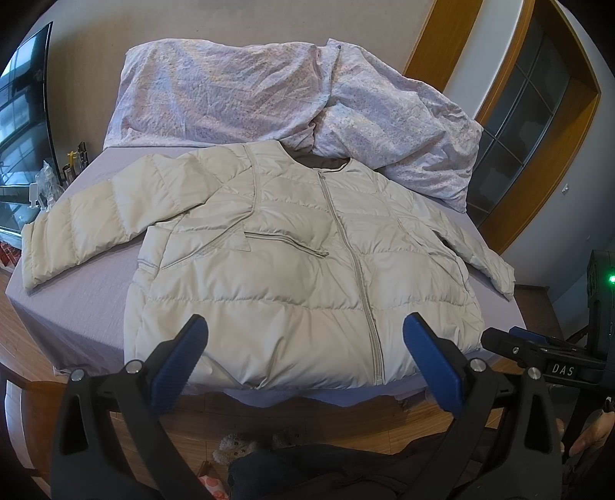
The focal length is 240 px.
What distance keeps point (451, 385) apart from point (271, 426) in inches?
36.41

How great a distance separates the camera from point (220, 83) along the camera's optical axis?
1.374 feet

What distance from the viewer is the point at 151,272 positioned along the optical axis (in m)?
0.23

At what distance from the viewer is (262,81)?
0.45 metres

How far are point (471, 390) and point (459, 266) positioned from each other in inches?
17.21

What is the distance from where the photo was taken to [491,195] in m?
1.27

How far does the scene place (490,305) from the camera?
1.397ft

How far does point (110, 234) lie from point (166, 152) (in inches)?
11.22

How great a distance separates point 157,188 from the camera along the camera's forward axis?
0.32 meters

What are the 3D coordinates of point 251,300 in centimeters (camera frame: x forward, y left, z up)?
(22.6, 5.4, -5.0)

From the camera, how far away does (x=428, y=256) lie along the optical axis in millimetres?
389

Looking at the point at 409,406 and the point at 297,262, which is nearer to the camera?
the point at 297,262

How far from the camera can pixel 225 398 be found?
748 millimetres

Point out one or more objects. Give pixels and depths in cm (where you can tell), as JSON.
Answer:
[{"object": "crumpled floral duvet", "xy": [288, 89], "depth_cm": 47.9}, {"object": "lilac bed", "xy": [77, 308]}, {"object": "beige puffer jacket", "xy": [292, 269], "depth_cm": 26.8}, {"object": "wooden-framed door", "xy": [538, 135]}]

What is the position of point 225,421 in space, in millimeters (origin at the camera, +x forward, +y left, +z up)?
(683, 304, -644)

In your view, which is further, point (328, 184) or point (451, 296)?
point (328, 184)

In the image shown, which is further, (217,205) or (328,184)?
(328,184)

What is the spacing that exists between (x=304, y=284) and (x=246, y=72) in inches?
19.90
